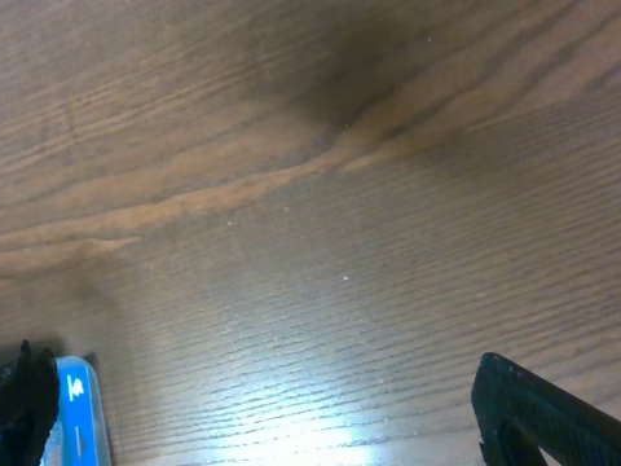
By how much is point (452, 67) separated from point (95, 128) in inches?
9.20

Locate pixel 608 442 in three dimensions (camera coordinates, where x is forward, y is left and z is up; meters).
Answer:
(0.066, -0.043, -0.030)

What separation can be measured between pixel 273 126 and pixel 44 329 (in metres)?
0.21

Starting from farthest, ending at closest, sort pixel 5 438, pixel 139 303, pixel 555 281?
1. pixel 139 303
2. pixel 555 281
3. pixel 5 438

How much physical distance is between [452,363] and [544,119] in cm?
14.7

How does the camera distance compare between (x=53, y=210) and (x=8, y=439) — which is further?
(x=53, y=210)

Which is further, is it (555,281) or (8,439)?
(555,281)

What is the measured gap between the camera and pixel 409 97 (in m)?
0.26

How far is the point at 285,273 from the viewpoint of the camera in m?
0.26

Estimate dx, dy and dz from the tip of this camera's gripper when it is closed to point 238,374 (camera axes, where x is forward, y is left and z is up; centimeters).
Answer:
(16.8, 3.5, -5.5)

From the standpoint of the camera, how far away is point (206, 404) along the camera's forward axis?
0.867ft

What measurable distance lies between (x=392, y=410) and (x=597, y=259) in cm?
14.1

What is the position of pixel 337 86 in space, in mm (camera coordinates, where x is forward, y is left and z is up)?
(261, -16, 90)

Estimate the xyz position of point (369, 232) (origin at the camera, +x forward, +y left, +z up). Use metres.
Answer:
(0.257, -0.034, 0.000)

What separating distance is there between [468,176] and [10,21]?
336 mm

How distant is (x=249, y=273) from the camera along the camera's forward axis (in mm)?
263

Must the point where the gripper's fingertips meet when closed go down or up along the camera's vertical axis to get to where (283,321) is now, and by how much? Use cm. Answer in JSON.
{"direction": "down", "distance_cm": 2.0}

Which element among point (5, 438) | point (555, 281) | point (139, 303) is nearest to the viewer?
point (5, 438)

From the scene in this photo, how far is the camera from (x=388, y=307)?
0.837 feet

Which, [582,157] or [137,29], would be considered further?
[137,29]

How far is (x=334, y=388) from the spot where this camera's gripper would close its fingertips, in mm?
175

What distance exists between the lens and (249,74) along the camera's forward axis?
266 mm

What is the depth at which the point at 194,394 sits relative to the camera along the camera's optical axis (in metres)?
0.27

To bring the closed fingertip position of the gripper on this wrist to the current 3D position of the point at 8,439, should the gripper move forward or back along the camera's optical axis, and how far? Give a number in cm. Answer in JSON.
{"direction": "back", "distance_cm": 1.9}

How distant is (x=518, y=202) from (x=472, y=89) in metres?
0.07

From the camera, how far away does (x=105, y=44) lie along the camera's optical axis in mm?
277

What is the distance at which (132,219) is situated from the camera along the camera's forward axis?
0.891ft
